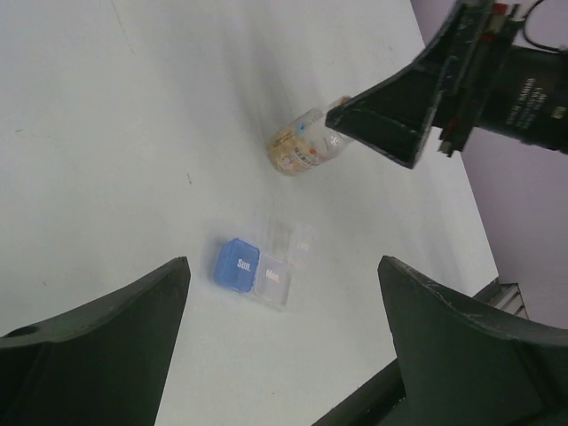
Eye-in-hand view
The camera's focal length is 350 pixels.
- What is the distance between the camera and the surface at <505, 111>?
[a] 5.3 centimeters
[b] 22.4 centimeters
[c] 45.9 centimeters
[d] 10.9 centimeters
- [b]
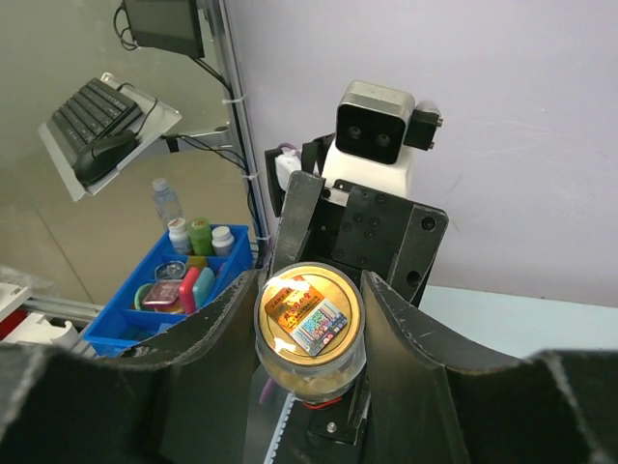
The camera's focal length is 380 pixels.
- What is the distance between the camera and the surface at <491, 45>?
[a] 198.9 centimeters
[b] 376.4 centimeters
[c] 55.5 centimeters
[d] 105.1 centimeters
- [c]
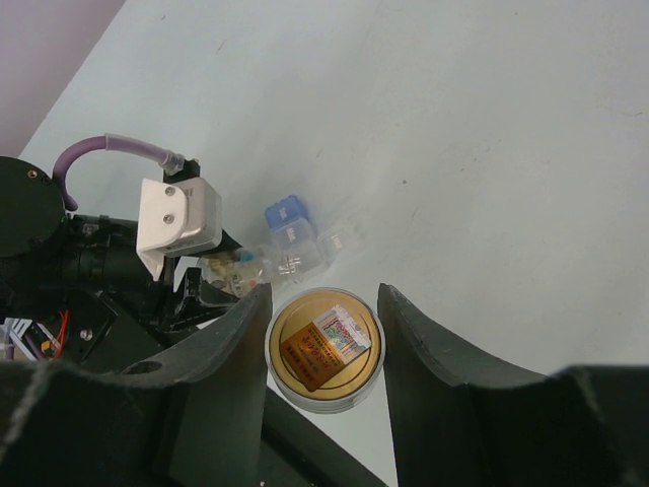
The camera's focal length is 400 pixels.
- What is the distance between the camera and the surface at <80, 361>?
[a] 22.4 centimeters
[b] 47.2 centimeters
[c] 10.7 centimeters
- [b]
